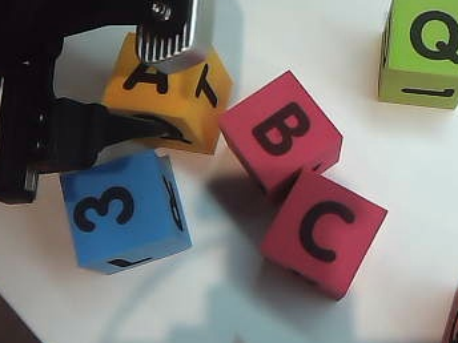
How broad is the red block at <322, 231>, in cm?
My estimate is 4.9 cm.
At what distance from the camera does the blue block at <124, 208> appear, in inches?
12.4 in.
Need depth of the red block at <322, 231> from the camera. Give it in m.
About 0.314 m from the camera.
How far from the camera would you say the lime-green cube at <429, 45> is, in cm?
The camera is 34.6 cm from the lime-green cube at <429, 45>.
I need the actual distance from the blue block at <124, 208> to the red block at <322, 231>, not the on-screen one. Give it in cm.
About 10.4 cm, straight-line.
